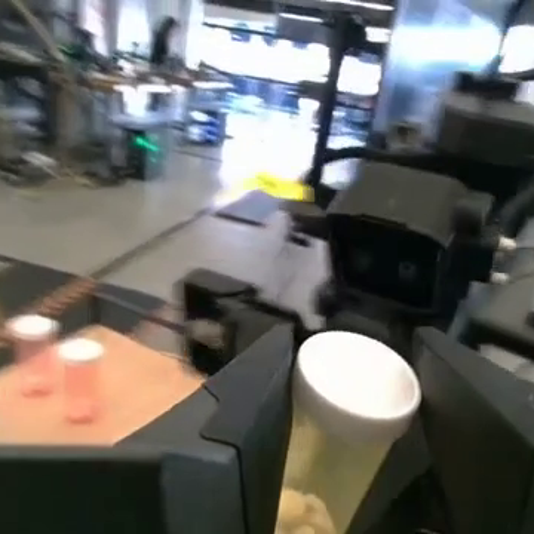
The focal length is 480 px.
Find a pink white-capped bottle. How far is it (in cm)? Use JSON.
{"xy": [33, 328], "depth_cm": 37.1}
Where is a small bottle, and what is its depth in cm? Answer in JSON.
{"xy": [356, 390], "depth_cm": 9.4}
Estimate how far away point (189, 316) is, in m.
0.24
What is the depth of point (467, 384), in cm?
7.6
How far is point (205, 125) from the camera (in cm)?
557.0
